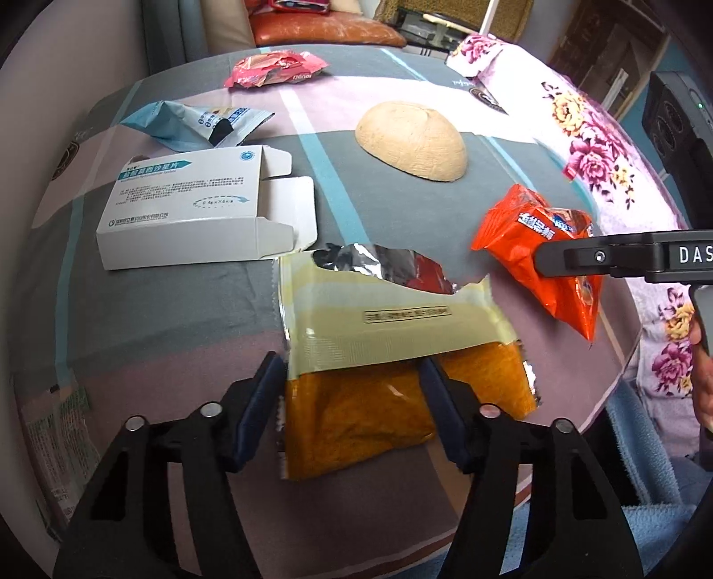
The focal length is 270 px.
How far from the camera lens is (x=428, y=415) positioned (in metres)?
0.106

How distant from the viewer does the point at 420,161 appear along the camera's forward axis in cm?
18.4

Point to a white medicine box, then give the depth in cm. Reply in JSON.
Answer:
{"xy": [187, 209], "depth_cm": 12.5}

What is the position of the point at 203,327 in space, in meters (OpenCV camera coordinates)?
(-0.074, 0.019, 0.125)

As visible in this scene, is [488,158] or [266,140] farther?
[488,158]

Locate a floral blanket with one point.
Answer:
(593, 147)

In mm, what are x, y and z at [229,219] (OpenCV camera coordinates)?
(-61, -36, 129)

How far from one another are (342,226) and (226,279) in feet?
0.246

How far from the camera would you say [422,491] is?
10.5cm

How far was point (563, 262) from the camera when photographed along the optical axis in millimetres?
107

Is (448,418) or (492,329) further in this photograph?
(492,329)

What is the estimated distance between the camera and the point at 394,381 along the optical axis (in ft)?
0.353

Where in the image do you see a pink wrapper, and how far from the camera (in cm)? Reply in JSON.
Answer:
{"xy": [276, 69], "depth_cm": 21.2}

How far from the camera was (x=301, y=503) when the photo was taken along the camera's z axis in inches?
3.81

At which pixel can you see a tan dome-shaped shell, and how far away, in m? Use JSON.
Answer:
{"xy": [415, 140], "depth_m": 0.177}

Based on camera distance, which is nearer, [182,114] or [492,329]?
[492,329]

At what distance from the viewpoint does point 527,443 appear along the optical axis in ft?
0.202

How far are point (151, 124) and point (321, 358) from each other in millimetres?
219

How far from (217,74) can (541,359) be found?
1.499ft

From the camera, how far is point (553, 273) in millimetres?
113

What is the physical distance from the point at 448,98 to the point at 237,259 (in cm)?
34.2
